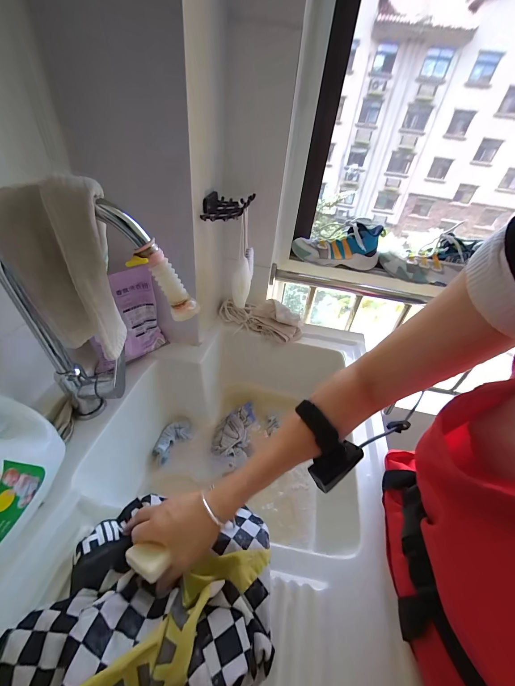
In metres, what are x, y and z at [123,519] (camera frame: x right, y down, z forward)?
(-0.188, 0.247, 0.378)

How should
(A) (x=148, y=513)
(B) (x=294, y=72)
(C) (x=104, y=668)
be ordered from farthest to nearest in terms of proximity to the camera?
(B) (x=294, y=72), (A) (x=148, y=513), (C) (x=104, y=668)

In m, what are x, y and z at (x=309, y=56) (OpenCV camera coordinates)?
(0.101, -0.563, 0.529)

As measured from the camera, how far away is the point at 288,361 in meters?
0.734

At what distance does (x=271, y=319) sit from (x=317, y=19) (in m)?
0.600

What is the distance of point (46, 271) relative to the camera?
0.316 meters

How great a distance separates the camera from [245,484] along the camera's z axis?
297mm

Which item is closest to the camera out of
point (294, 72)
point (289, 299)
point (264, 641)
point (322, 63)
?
point (264, 641)

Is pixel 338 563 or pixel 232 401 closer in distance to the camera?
pixel 338 563

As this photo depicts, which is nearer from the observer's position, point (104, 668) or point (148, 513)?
point (104, 668)

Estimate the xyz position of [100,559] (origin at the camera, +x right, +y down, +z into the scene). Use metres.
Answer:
(-0.185, 0.257, 0.318)

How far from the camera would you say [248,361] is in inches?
29.05

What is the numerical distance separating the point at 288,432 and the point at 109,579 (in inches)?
10.26

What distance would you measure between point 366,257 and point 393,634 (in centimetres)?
75.4

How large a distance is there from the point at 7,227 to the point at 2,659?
16.80 inches

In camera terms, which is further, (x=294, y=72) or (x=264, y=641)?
(x=294, y=72)

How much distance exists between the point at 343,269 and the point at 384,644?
75.1cm

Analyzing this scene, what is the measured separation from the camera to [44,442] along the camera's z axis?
14.20 inches

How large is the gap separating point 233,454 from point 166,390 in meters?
0.218

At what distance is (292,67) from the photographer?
1.618 ft

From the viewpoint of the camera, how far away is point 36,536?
1.147 feet

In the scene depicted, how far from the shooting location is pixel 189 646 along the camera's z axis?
0.251 meters

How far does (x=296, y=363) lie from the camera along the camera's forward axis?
0.732m
